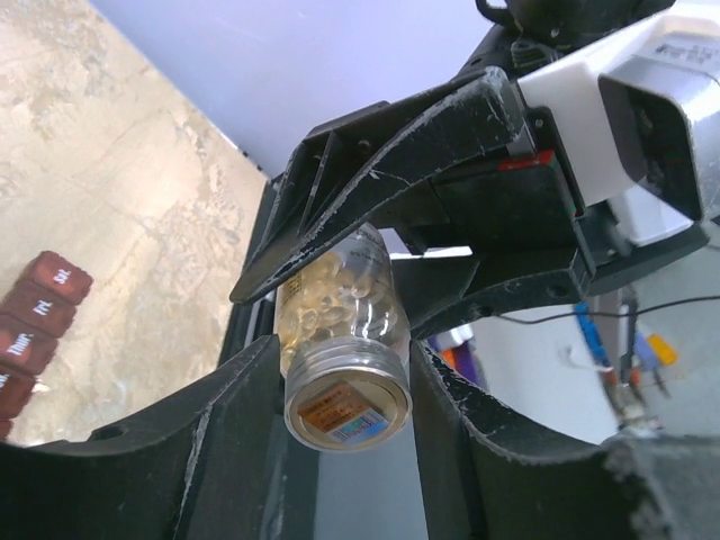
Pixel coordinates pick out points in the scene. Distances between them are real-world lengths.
How far are the spot at (451, 187) and the spot at (583, 69) from each other? Answer in a sentence. Answer: The Euclidean distance from the spot at (451, 187) to the spot at (583, 69) measures 59 mm.
How far are the spot at (395, 84) and the spot at (676, 377) from each other? Answer in a sentence. Answer: The Euclidean distance from the spot at (395, 84) to the spot at (676, 377) measures 2493 mm.
How far are the spot at (165, 172) and the spot at (602, 321) from each other? Answer in a sentence. Answer: The Euclidean distance from the spot at (165, 172) to the spot at (602, 321) measures 632 mm.
i need the depth for the spot at (395, 84)
Answer in a sentence. Answer: Looking through the camera, the spot at (395, 84) is about 599 mm away.
In this photo, does the spot at (165, 172) lie less than 600 mm from the point the shot was taken from? Write 1 for yes and 0 for no. Answer: 1
